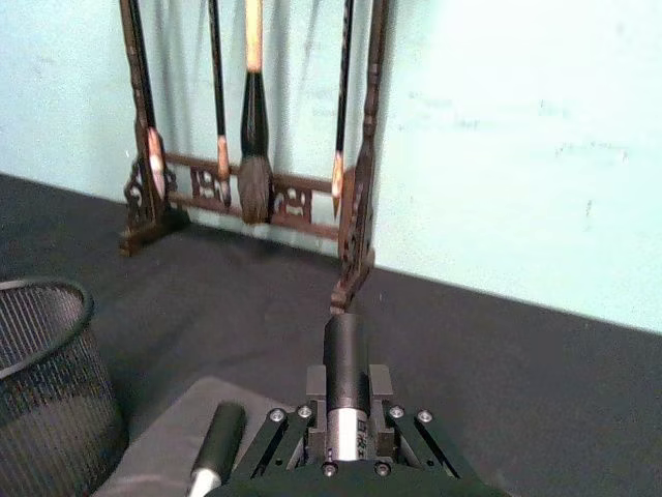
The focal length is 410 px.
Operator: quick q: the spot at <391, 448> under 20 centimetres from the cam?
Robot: Yes.
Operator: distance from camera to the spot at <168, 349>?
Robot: 32.1 centimetres.
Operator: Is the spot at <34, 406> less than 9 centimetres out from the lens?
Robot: No.
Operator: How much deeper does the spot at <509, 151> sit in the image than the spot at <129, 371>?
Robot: 5.1 centimetres.
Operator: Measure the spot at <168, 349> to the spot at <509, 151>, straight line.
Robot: 32.9 centimetres.
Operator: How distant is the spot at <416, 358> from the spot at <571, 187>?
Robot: 19.5 centimetres.
